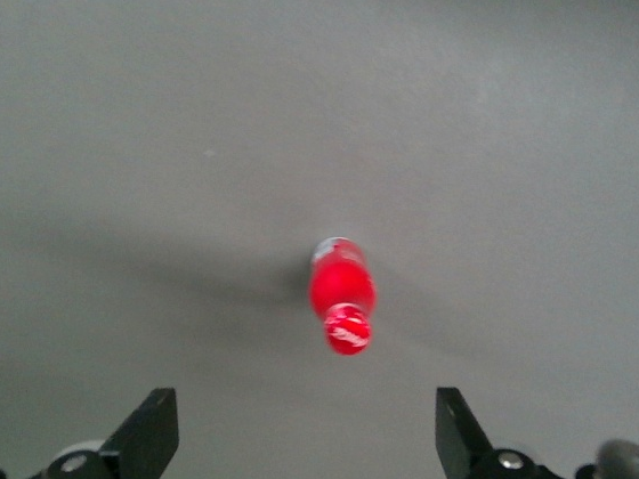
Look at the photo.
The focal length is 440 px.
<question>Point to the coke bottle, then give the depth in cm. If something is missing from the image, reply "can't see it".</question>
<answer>(x=341, y=295), 29.6 centimeters</answer>
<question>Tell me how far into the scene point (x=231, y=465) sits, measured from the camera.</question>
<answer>48.9 centimeters</answer>
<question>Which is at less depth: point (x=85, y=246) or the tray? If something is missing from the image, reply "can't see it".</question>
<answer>can't see it</answer>
